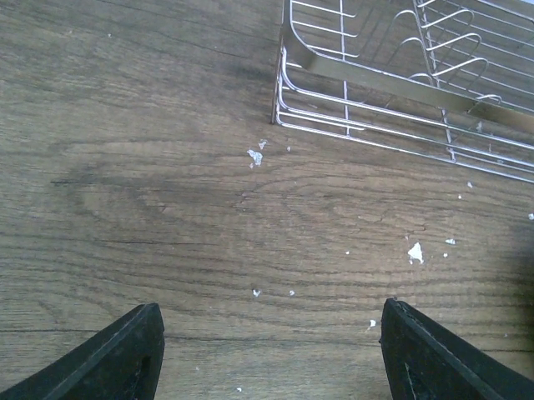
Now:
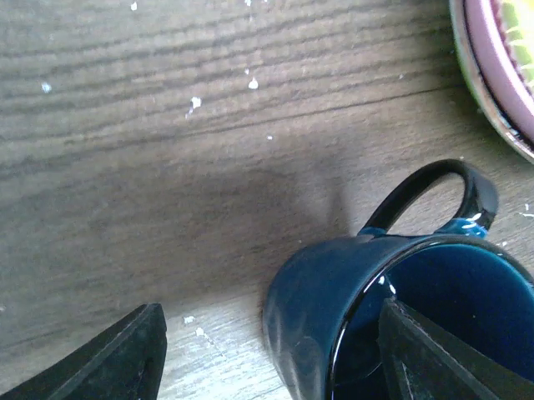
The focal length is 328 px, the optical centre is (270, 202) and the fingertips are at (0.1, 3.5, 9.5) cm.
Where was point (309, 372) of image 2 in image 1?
out of view
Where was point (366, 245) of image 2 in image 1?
out of view
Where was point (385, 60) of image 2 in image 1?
[495, 320]
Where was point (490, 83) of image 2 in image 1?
out of view
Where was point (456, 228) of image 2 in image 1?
out of view
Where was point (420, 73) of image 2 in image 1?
[519, 336]
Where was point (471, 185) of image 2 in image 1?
out of view
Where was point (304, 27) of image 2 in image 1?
[443, 285]
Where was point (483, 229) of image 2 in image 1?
out of view
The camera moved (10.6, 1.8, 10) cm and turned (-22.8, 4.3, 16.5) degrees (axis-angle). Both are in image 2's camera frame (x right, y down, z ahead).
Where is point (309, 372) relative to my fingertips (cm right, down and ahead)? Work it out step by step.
Same point in image 1: out of view, so can't triangulate
Depth by eye ≈ 9.8 cm
Right of the camera = (x - centre x) * depth / focal length = (309 - 270) * 9.8 / 328 = 1.2 cm
Down from the camera = (y - centre y) * depth / focal length = (372 - 202) * 9.8 / 328 = 5.1 cm
From the fingertips = (right, down, depth) - fingertips = (1.2, 5.1, 9.8) - (0.1, 3.5, 9.5) = (1.1, 1.6, 0.3) cm
Is that point where the fingertips would close? maybe
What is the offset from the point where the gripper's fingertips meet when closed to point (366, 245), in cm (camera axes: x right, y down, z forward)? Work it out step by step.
Same point in image 1: out of view, so can't triangulate
Depth by eye ≈ 11.6 cm
Right of the camera = (x - centre x) * depth / focal length = (366 - 270) * 11.6 / 328 = 3.4 cm
Down from the camera = (y - centre y) * depth / focal length = (245 - 202) * 11.6 / 328 = 1.5 cm
From the fingertips = (right, down, depth) - fingertips = (3.4, 1.5, 11.6) - (0.1, 3.5, 9.5) = (3.3, -2.0, 2.1) cm
Is that point where the fingertips would close? no
